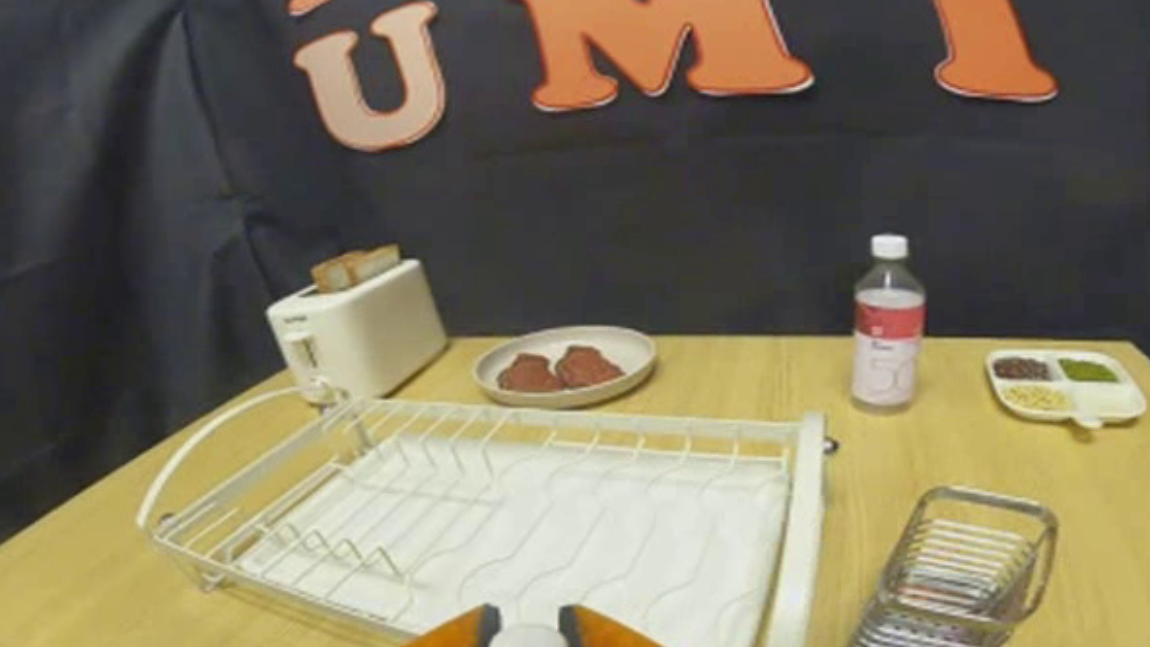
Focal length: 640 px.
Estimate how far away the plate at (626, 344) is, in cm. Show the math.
True span ≈ 21.0 cm
Opposite edges: (474, 366), (653, 366)
Apparent span = 653 - 474 = 179 px
Depth = focal length · true span / apparent span = 640 · 21.0 / 179 = 75.1 cm
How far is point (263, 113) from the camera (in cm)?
113.2
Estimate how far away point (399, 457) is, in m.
0.58
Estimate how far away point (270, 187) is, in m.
1.23
